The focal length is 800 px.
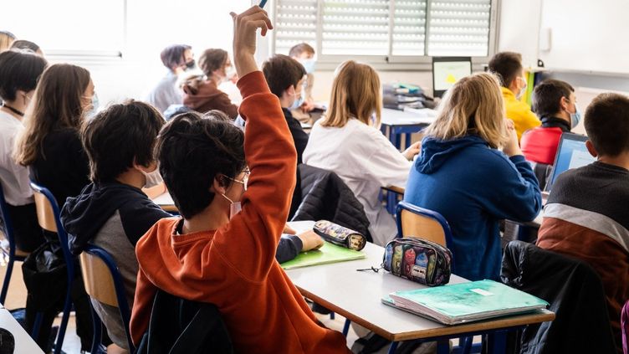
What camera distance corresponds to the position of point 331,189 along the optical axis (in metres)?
3.14

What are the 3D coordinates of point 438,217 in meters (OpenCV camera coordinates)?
(0.43, 0.14, 2.79)

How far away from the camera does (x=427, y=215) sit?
2824 mm

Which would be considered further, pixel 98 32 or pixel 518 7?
pixel 518 7

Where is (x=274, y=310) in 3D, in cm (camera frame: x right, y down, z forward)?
(-8, 28, 171)

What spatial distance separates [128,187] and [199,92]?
306 centimetres

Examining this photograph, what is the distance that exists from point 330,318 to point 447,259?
1876mm

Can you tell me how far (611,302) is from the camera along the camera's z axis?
2488mm

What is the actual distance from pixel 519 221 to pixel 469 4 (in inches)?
216

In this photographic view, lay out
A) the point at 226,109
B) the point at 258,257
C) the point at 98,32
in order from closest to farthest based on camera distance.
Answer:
1. the point at 258,257
2. the point at 226,109
3. the point at 98,32

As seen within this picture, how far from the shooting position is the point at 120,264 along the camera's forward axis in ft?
7.57

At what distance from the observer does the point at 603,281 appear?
2521 millimetres

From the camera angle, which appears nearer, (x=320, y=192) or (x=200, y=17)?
(x=320, y=192)

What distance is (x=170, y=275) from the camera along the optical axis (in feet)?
5.50

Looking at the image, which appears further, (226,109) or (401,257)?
(226,109)

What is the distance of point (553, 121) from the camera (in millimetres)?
4254

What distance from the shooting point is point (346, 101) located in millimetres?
3787

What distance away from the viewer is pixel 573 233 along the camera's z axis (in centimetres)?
256

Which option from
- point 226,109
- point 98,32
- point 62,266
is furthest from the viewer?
point 98,32

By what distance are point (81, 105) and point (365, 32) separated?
4.85 metres

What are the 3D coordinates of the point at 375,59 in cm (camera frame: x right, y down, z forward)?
(58, -114, 773)

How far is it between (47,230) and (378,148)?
4.91 ft

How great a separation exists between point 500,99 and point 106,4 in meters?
4.50
